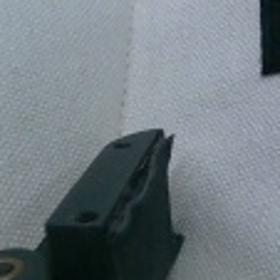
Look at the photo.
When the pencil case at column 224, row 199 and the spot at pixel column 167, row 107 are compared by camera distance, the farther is the spot at pixel column 167, row 107.
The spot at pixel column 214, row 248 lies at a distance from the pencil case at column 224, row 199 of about 1 centimeter.
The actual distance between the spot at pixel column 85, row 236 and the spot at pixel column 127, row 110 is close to 7 centimeters.
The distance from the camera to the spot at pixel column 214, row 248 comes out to 11 centimeters.
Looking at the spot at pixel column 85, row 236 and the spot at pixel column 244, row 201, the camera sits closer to the spot at pixel column 85, row 236.
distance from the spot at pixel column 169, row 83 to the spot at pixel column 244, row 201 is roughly 5 centimeters
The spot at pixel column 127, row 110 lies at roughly 15 centimeters from the camera.
